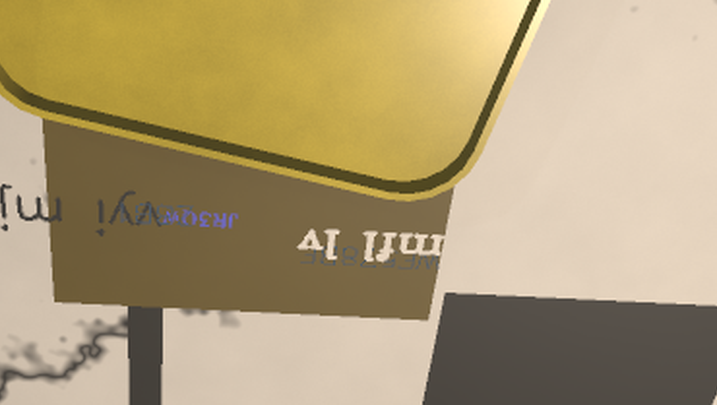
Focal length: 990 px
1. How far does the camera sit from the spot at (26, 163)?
0.368m
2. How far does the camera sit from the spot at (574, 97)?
0.377m
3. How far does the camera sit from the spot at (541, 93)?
0.374m
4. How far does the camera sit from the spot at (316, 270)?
0.405m
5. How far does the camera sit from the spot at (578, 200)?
0.399m
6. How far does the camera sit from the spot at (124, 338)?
0.415m
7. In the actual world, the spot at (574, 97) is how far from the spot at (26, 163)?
0.205m
